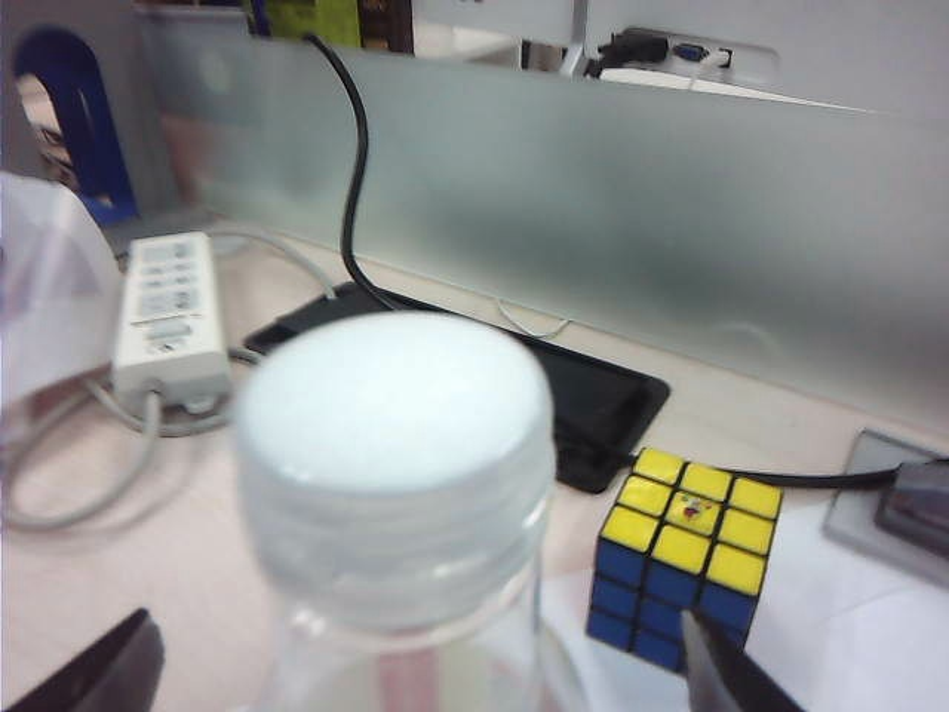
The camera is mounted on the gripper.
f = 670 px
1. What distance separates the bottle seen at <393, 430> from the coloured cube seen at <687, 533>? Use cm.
19.9
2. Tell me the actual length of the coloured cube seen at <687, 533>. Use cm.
7.9
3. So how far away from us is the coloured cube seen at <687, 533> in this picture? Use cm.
24.6
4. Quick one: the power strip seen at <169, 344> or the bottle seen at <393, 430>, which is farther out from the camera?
power strip
